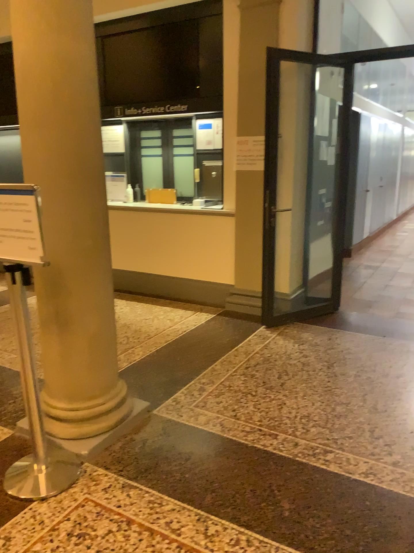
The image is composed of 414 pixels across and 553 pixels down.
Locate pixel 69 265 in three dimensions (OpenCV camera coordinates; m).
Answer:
(-0.67, -0.02, 2.25)

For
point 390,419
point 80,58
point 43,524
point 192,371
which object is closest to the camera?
point 43,524

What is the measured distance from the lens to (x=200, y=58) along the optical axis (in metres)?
4.55

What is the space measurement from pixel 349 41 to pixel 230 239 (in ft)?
6.87

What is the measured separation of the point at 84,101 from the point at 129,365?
6.29 ft

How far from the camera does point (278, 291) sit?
4.40 m

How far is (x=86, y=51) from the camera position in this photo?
2102 mm

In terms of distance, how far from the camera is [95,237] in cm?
228

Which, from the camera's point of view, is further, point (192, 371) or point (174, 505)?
point (192, 371)

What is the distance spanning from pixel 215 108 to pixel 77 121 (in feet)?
8.87

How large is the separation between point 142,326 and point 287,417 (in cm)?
186

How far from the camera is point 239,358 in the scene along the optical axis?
3.46 meters

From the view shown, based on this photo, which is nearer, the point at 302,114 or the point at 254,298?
the point at 302,114

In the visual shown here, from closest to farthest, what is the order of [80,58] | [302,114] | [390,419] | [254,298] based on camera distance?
[80,58] → [390,419] → [302,114] → [254,298]

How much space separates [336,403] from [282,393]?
34 centimetres

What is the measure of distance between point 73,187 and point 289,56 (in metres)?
2.45

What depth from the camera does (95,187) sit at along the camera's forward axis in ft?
7.31

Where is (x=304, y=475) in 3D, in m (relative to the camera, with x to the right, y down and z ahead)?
(0.46, 0.97, 2.16)

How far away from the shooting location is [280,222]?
14.0 feet

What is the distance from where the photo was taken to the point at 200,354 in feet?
11.6

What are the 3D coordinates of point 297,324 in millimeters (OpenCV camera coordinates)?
(836, 489, 4180)

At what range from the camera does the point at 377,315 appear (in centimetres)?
435
